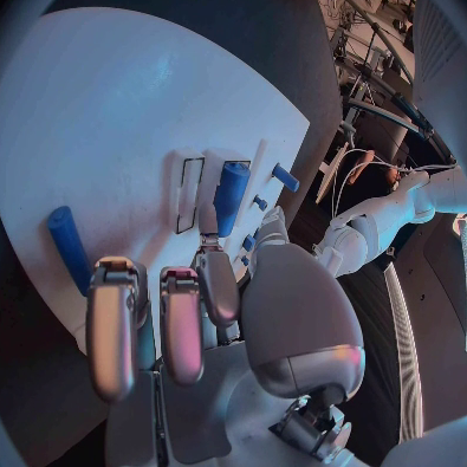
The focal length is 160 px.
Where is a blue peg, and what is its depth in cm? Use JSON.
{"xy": [232, 196], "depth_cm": 13.8}
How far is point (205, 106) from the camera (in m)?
0.096
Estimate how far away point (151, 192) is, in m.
0.102
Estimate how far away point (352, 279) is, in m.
1.569
